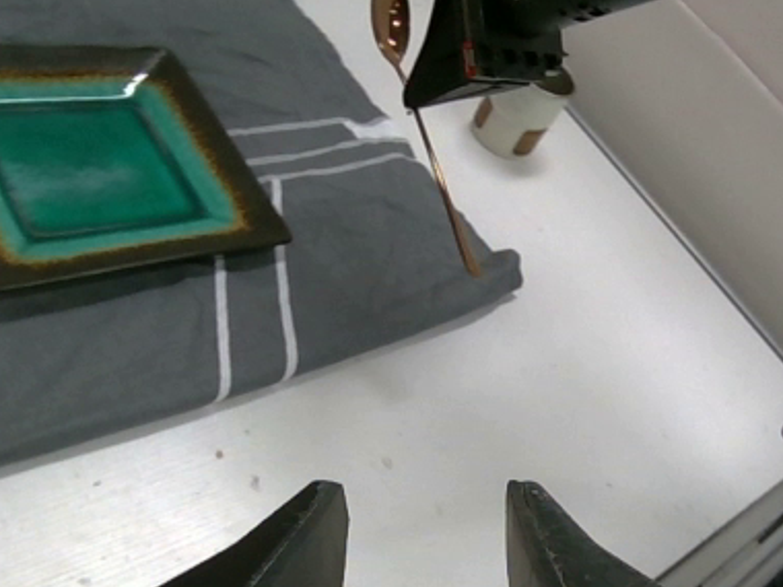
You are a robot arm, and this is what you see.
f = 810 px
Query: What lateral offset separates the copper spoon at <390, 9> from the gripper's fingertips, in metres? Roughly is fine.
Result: left 0.03 metres
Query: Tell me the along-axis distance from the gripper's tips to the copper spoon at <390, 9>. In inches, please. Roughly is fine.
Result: about 16 inches
